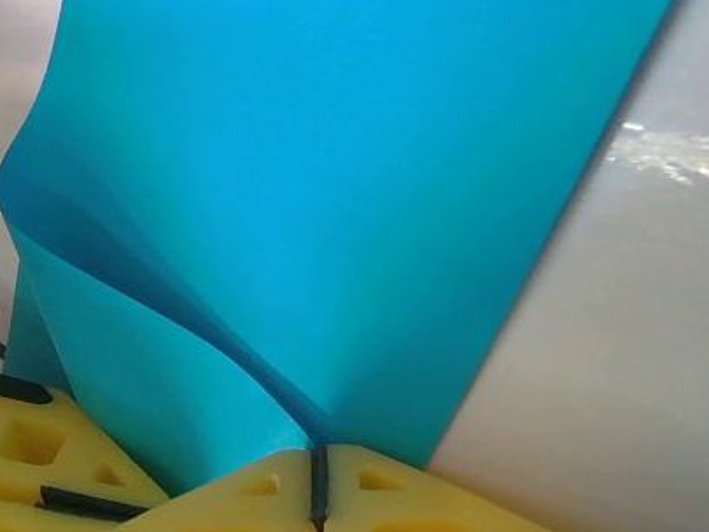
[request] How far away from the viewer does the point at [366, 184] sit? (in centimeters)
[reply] Depth: 8.5 centimeters.
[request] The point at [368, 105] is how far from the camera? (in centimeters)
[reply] About 8.3 centimeters from the camera.
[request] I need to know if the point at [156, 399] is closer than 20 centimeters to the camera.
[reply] yes
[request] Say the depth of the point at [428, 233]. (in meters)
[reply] 0.081 meters or so.
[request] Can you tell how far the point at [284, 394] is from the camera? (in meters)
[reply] The depth is 0.099 meters.
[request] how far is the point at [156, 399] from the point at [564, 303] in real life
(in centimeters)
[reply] About 6.9 centimeters.
